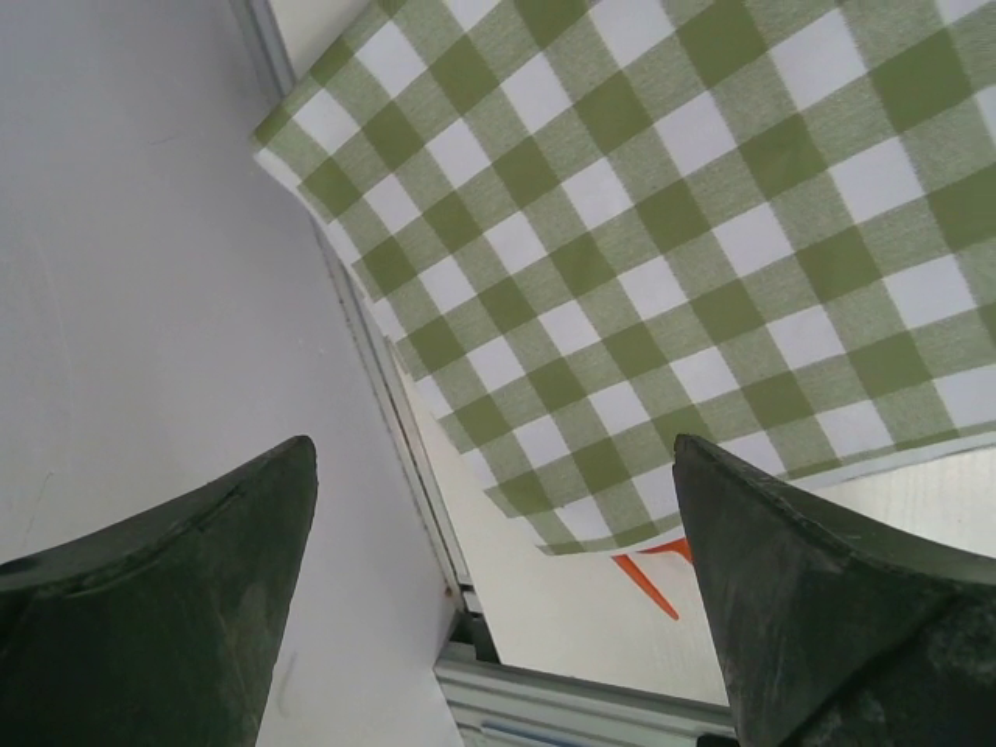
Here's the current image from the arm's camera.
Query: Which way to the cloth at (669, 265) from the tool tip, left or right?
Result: right
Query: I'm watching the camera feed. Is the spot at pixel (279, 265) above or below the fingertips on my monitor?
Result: The spot at pixel (279, 265) appears above the fingertips in the image.
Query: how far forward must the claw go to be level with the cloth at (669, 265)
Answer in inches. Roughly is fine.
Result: Still 5 inches.
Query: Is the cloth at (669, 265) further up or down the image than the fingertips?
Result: The cloth at (669, 265) is further up in the image.
